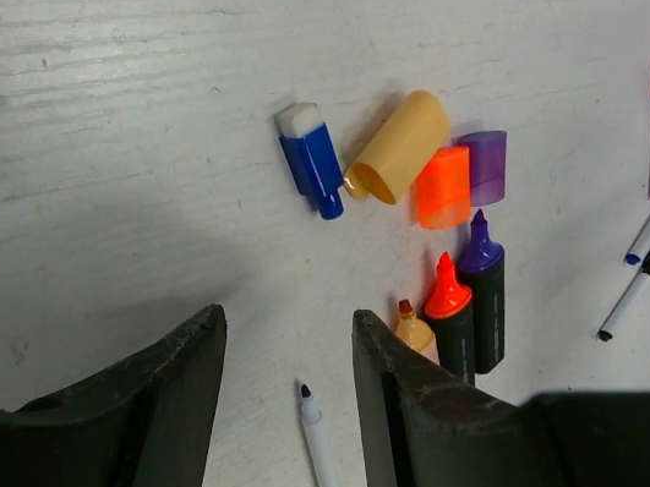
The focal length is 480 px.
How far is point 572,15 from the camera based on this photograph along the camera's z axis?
25.8 centimetres

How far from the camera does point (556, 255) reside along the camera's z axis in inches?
12.31

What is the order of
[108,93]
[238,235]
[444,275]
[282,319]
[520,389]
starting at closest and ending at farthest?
[108,93] < [238,235] < [282,319] < [444,275] < [520,389]

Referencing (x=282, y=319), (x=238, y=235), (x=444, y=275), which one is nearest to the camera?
(x=238, y=235)

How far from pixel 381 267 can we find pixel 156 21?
128mm

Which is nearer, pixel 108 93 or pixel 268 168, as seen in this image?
pixel 108 93

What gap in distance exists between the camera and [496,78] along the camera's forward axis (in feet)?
0.754

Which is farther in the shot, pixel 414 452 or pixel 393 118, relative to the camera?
pixel 393 118

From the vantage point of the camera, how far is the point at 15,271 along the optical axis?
121 millimetres

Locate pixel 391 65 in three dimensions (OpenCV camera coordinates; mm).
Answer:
(25, -68, 187)

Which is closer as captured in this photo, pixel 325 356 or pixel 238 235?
pixel 238 235

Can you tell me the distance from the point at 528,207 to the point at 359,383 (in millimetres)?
192

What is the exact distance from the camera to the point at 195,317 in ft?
0.432

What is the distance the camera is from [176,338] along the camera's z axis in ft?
0.370

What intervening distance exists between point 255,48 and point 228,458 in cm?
14.7

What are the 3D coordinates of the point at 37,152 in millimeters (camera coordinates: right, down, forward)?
(-72, -23, 118)

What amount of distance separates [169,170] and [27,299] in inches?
2.06

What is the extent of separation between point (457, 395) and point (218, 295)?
100 millimetres

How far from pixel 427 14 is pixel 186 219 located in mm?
125

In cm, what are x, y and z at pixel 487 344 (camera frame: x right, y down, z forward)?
(8.7, 5.4, 25.8)

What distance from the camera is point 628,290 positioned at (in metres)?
0.409

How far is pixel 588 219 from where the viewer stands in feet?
1.085

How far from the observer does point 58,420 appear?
0.192ft
